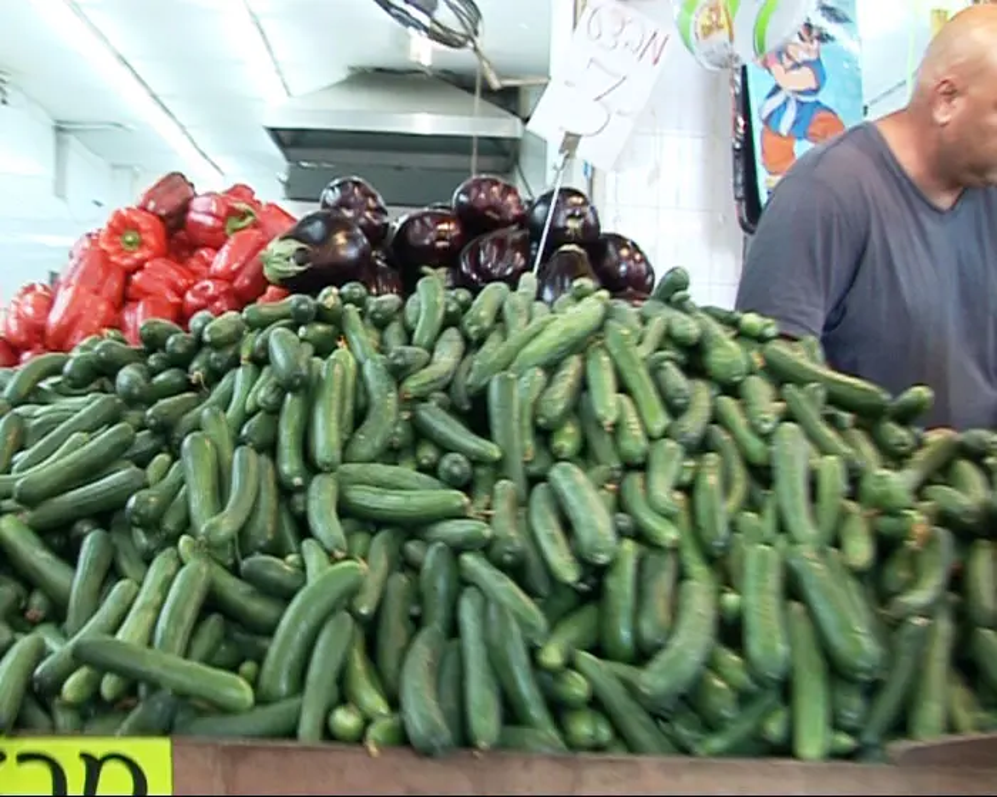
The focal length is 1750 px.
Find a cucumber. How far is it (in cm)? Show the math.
Position in the image: (165, 672)
Endpoints: (76, 645), (252, 699)
Size in the image = √((252 - 76)² + (699 - 645)²) = 184 px
Actual size ≈ 14.8 cm
Distance = focal length × actual size / size in the image = 1750 × 14.8 / 184 = 140.8 cm
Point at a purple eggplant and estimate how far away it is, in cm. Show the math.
Position in the image: (318, 254)
Endpoints: (264, 268), (368, 241)
Size in the image = √((368 - 264)² + (268 - 241)²) = 107 px
Actual size ≈ 13.1 cm
Distance = focal length × actual size / size in the image = 1750 × 13.1 / 107 = 214.3 cm
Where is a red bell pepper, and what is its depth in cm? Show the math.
Position in the image: (93, 272)
Endpoints: (70, 254), (123, 293)
Size in the image = √((123 - 70)² + (293 - 254)²) = 66 px
Actual size ≈ 8.9 cm
Distance = focal length × actual size / size in the image = 1750 × 8.9 / 66 = 236.0 cm
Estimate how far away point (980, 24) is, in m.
2.140
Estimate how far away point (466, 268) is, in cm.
221.0
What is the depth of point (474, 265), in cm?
220.6
